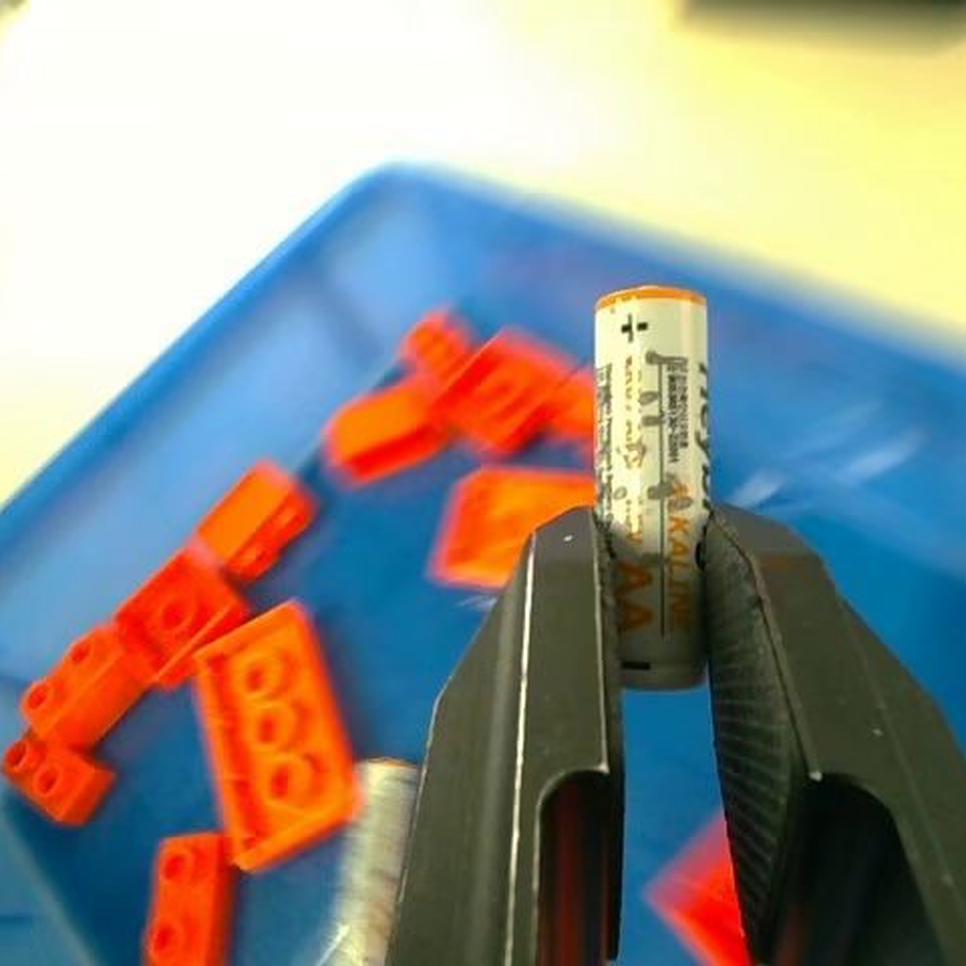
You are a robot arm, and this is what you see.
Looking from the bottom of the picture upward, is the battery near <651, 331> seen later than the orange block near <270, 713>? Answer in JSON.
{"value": "yes"}

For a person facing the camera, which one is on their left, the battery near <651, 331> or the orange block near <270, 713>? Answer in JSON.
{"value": "the battery"}

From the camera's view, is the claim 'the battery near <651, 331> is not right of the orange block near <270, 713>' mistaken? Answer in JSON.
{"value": "yes"}

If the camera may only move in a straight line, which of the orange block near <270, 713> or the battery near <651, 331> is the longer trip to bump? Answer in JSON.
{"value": "the orange block"}

